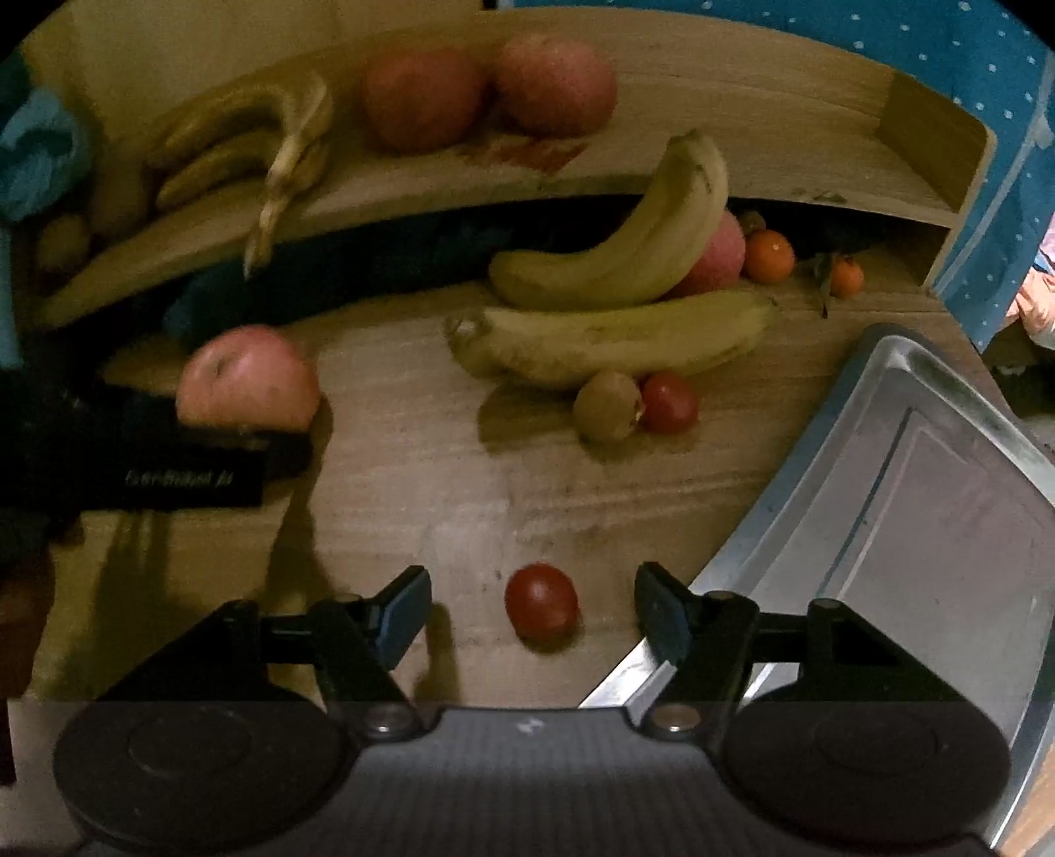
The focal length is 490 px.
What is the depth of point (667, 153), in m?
0.165
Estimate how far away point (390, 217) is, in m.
0.208
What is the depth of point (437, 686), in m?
0.155
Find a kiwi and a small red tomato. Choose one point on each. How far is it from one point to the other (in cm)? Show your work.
Kiwi: pixel (606, 406), depth ≈ 18.6 cm
Small red tomato: pixel (541, 602), depth ≈ 14.5 cm
Offset across the image ≈ 6.9 cm
Depth offset = 18.6 - 14.5 = 4.1 cm
Distance = √(offset across the image² + depth offset²) = √(6.9² + 4.1²) = 8.0 cm
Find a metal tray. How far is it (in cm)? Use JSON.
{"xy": [923, 502], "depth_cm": 17.4}
